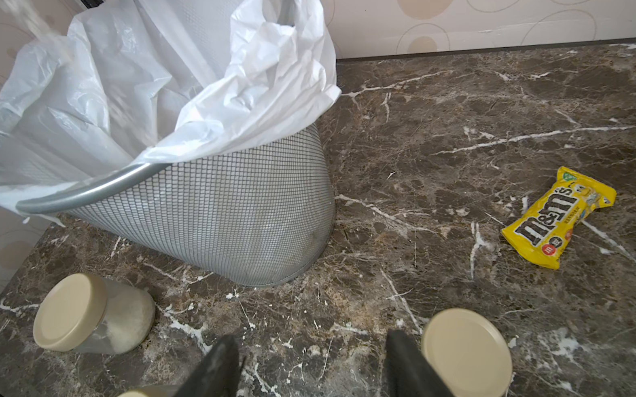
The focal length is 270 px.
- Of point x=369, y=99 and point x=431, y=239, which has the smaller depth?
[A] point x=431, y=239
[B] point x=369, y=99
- [A] point x=431, y=239
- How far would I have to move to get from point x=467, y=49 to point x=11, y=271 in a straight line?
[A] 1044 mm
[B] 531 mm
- [A] 1044 mm
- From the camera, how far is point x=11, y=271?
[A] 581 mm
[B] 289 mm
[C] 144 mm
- [A] 581 mm
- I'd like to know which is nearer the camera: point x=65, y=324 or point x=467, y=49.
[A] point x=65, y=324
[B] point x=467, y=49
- [A] point x=65, y=324
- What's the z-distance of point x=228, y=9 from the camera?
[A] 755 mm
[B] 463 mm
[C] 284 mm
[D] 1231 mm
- [C] 284 mm
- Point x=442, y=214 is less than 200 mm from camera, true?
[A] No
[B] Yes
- [A] No
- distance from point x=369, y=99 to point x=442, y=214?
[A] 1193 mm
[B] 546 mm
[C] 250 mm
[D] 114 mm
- [C] 250 mm
